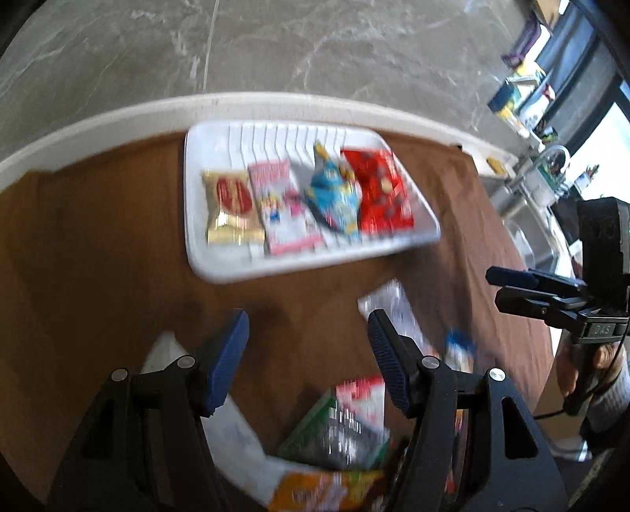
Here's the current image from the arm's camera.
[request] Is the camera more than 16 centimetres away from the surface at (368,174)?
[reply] Yes.
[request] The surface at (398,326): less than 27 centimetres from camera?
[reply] Yes.
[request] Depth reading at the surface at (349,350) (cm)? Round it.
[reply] 20 centimetres.
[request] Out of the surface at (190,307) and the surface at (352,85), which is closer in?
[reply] The surface at (190,307).
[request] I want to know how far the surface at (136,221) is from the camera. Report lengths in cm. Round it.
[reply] 19 centimetres.
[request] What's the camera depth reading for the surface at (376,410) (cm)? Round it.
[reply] 16 centimetres.
